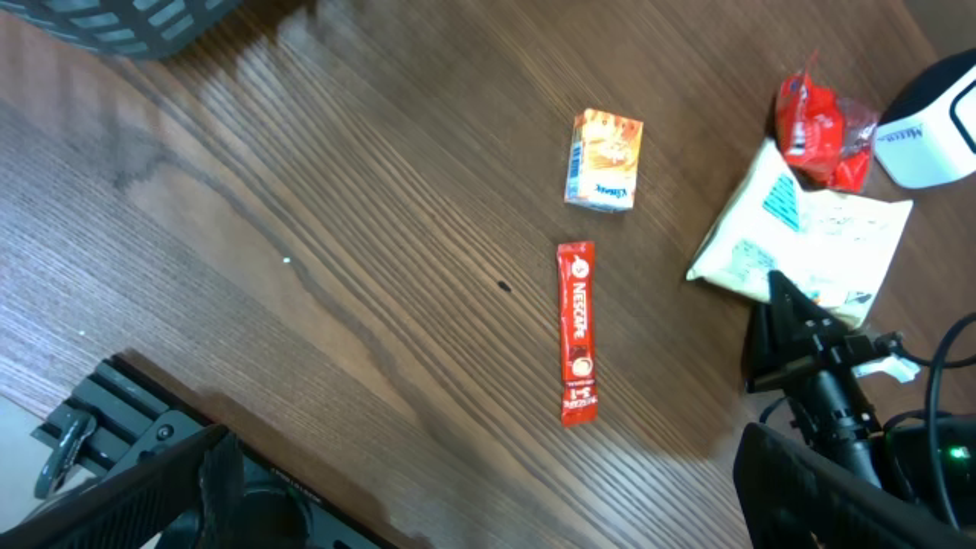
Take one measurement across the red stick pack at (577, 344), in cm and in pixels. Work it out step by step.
True span ≈ 15.6 cm
Edges: (575, 243), (579, 423)
Span in the image = √((579 − 575)² + (423 − 243)²) = 180 px
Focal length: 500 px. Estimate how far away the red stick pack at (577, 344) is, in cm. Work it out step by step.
Depth = focal length × true span / span in the image = 500 × 15.6 / 180 = 43.3 cm
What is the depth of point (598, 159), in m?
0.40
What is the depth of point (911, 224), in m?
0.54
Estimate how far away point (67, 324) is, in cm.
32.1
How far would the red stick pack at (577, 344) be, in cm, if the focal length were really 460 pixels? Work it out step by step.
Depth = focal length × true span / span in the image = 460 × 15.6 / 180 = 39.9 cm
